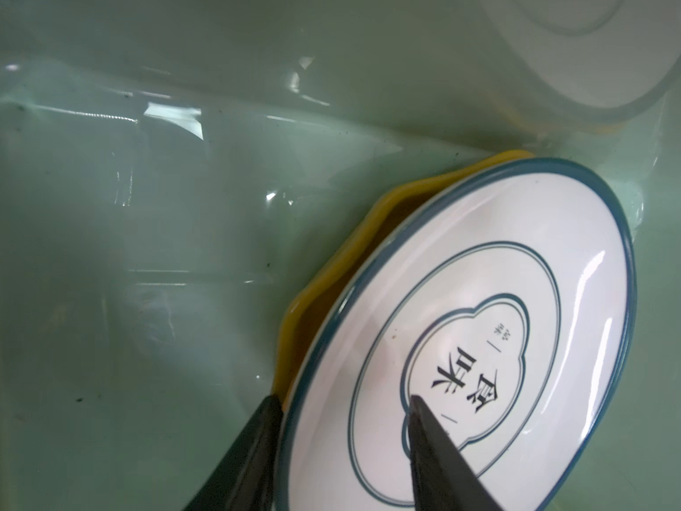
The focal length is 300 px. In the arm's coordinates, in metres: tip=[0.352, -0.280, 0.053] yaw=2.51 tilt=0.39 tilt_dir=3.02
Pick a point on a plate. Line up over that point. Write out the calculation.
Plate: pixel (481, 316)
Spot straight below the gripper: (341, 411)
Error right in the image ≈ 0.067 m
Error up in the image ≈ 0.010 m
Image right, in the arm's axes = (cos(yaw), sin(yaw)) = (cos(2.51), sin(2.51)) = (-0.807, 0.590)
Image up, in the arm's axes = (-sin(yaw), cos(yaw)) = (-0.590, -0.807)
Move = error right × image right + error up × image up = 0.067 × (-0.807, 0.590) + 0.010 × (-0.590, -0.807) = (-0.060, 0.031) m
New position = tip + move = (0.352, -0.280) + (-0.060, 0.031) = (0.292, -0.249) m
Length of the move = √((-0.060)² + 0.031²) = 0.068 m
Lined up to begin with (within 0.02 m)? 0.068 ≥ 0.02, so no
